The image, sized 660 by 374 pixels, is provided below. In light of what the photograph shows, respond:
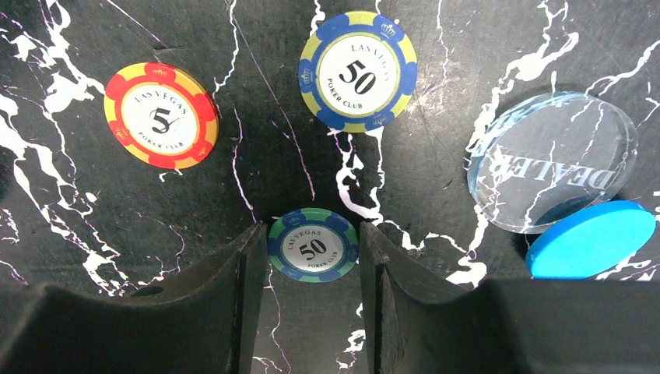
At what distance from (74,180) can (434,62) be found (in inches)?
5.85

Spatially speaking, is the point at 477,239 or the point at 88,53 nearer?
the point at 88,53

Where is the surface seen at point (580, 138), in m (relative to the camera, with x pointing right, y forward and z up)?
(0.090, 0.121, 0.019)

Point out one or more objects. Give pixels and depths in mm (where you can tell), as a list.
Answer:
- blue disc (592, 238): 136 mm
- clear dealer disc (552, 156)

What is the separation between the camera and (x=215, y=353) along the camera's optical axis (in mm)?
81

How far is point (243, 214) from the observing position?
147 millimetres

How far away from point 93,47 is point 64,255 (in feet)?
0.345

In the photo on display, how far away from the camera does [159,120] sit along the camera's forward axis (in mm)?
121

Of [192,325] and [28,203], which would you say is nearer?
[192,325]

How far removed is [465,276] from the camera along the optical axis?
0.166m

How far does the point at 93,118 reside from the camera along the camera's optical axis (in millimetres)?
124

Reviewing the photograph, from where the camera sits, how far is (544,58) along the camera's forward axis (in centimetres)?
11.2

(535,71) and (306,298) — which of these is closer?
(535,71)

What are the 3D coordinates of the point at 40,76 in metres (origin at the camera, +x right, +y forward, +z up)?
(-0.101, 0.116, 0.040)

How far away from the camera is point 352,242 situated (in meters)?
0.150

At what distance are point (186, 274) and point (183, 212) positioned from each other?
65mm

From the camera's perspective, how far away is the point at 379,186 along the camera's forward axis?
13.9 cm

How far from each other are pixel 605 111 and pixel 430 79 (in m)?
0.062
